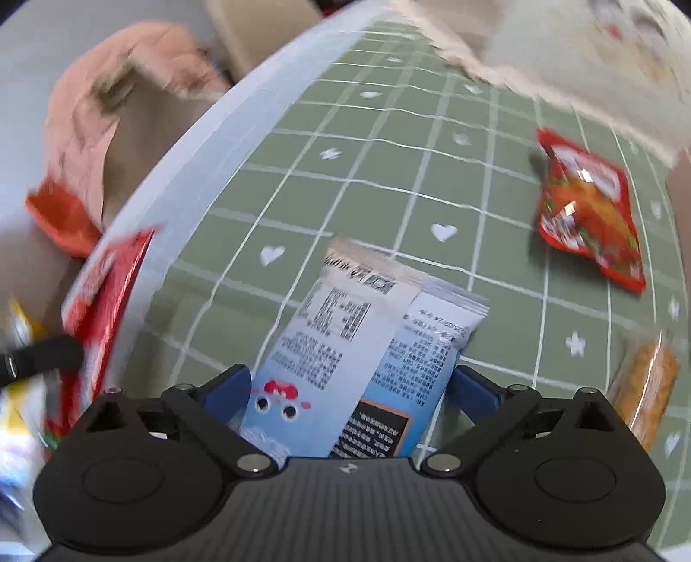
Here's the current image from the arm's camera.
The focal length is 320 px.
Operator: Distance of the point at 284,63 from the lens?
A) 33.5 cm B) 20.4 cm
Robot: A
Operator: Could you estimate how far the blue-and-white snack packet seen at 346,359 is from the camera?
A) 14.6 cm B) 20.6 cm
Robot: A
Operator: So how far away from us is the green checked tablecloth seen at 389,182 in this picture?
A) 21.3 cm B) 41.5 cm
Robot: A
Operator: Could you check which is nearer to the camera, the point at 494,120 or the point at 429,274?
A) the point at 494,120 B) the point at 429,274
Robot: B
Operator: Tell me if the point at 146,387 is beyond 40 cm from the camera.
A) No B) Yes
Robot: A
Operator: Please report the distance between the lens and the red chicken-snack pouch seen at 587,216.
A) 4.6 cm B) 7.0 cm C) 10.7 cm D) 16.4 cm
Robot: D
